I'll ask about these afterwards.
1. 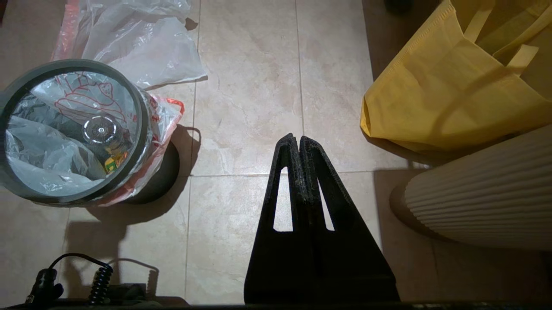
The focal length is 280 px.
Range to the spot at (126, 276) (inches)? 26.2 inches
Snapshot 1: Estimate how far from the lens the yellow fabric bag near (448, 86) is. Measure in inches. 19.6 inches
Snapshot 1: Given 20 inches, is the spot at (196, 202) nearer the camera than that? No
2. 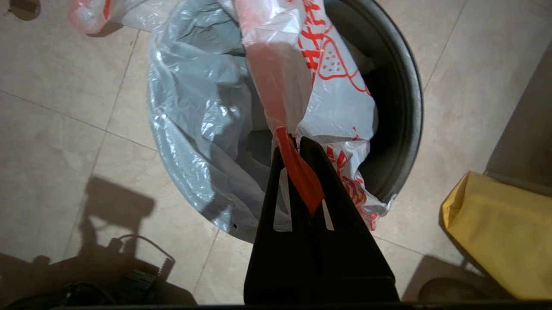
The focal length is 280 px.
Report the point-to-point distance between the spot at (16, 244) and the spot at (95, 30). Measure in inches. 20.5 inches
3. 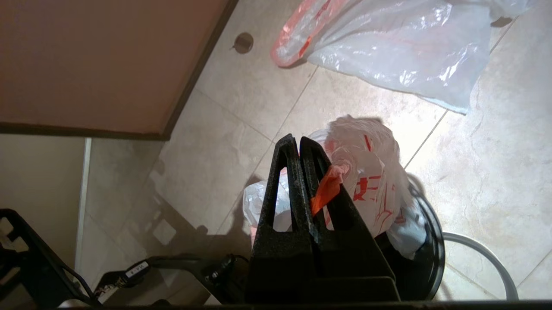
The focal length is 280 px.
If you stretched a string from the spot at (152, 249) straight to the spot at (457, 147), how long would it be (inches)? 36.0 inches
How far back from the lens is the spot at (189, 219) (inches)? 33.6 inches
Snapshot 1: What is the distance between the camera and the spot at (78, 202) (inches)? 17.5 inches
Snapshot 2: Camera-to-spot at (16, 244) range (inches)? 24.8 inches
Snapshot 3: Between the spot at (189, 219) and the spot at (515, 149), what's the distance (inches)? 33.0 inches
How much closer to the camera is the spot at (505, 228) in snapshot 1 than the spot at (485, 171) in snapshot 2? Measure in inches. 9.2 inches
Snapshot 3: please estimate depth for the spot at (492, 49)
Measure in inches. 22.3 inches
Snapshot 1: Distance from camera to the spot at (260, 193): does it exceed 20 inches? Yes
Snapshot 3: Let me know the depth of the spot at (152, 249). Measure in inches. 35.6 inches
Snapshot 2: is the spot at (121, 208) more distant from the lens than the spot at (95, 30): Yes
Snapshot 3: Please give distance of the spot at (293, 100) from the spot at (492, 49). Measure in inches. 17.4 inches
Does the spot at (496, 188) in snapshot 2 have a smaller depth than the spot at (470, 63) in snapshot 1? No
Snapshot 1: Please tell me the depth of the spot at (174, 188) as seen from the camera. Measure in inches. 28.6 inches
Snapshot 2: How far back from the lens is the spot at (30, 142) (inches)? 23.4 inches
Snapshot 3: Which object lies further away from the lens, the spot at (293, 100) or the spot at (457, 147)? The spot at (293, 100)
